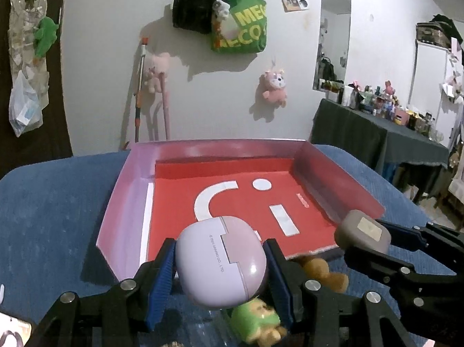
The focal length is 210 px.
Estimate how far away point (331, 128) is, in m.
1.29
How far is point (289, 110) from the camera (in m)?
1.41
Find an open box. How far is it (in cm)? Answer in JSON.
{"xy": [339, 180], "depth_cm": 29.6}
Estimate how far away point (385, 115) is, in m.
1.23
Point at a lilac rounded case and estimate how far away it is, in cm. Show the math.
Position in the image: (221, 263)
Edge pixels: (177, 273), (264, 252)
Size in the image = √((264 − 177)² + (273 − 252)²) = 89 px
Physical size ≈ 4.3 cm
Distance = focal length × physical size / size in the image = 210 × 4.3 / 89 = 10.1 cm
